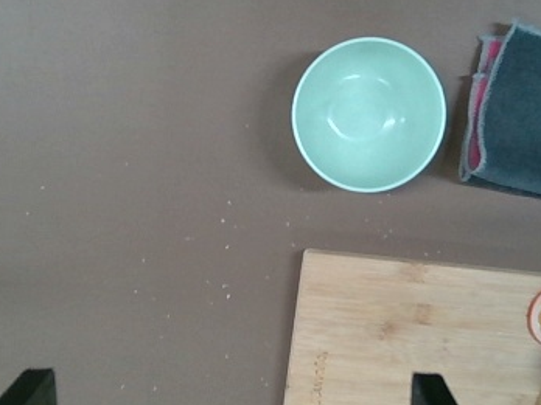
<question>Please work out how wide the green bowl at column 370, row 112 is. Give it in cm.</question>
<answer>approximately 11.9 centimetres</answer>
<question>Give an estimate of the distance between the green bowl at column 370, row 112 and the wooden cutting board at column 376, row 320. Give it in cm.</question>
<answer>approximately 18.2 centimetres</answer>
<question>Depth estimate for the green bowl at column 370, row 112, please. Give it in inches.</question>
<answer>approximately 19.8 inches</answer>
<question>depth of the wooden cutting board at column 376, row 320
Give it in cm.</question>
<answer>approximately 52.6 centimetres</answer>
